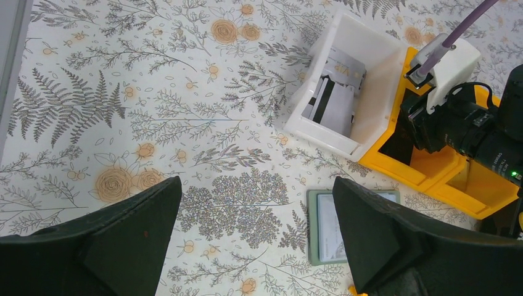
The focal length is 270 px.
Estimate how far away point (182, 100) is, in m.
0.363
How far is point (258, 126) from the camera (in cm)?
38.5
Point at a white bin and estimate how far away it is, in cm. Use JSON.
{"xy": [369, 45], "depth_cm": 40.4}
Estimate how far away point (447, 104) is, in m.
0.318
